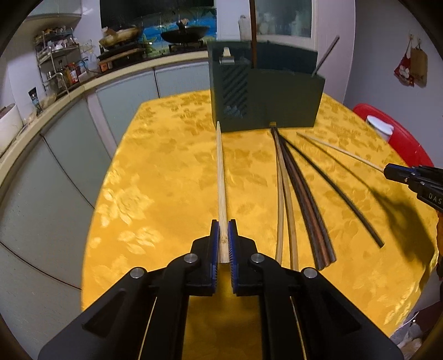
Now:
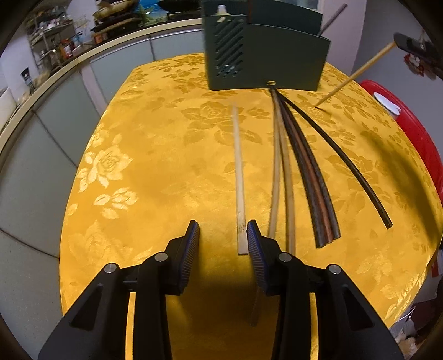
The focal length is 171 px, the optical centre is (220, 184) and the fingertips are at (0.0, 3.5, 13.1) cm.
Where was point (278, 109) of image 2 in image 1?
[280, 150]
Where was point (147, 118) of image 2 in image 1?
[161, 159]
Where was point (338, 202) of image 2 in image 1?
[333, 231]
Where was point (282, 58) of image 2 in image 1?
[282, 101]
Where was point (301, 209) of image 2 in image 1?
[303, 241]
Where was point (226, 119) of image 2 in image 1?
[235, 163]
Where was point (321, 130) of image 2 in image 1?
[318, 168]
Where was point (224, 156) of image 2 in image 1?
[236, 199]
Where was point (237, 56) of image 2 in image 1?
[242, 101]
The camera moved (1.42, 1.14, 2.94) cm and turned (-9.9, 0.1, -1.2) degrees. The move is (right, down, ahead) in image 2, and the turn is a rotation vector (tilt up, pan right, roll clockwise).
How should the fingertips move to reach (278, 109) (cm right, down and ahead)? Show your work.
In image 1: (280, 150)
Lens distortion: too large to triangulate
Estimated depth ≈ 20.2 cm
Right of the camera ≈ 7.7 cm
Down from the camera ≈ -9.9 cm
From the fingertips = (right, down, depth) − fingertips = (7.7, -9.9, 20.2) − (0.0, 3.5, 13.1) = (7.7, -13.4, 7.1) cm
Between the fingers? no
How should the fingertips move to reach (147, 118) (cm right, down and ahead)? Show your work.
In image 1: (161, 159)
Lens distortion: too large to triangulate
Estimated depth ≈ 21.3 cm
Right of the camera ≈ -10.4 cm
Down from the camera ≈ -9.3 cm
From the fingertips = (right, down, depth) − fingertips = (-10.4, -9.3, 21.3) − (0.0, 3.5, 13.1) = (-10.4, -12.8, 8.2) cm
Between the fingers? no
